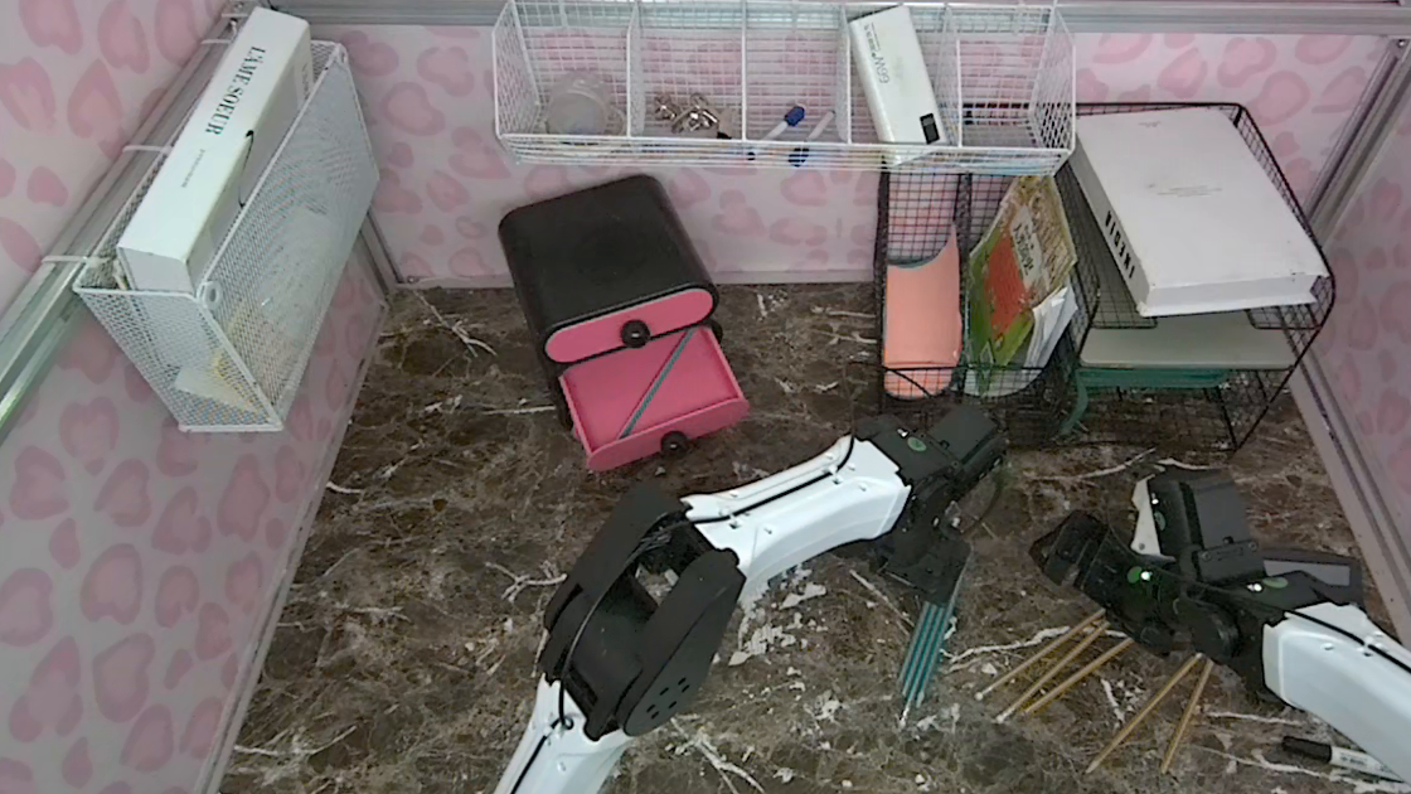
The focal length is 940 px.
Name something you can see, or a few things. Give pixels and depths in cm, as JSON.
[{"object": "black wire paper tray", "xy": [1251, 352], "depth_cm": 92.3}, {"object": "pink folder", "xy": [921, 309], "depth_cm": 115.0}, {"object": "white box in basket", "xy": [901, 90], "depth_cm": 93.5}, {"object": "green red booklet", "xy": [1024, 274], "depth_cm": 103.4}, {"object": "black wire file rack", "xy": [988, 300], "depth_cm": 111.0}, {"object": "white book in side basket", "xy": [203, 189], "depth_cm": 69.4}]
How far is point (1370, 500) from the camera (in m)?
1.044
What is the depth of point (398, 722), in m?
0.877
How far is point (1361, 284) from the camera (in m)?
1.142
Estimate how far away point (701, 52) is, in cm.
98.9
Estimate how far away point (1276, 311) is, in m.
0.945
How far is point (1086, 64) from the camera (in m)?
1.044
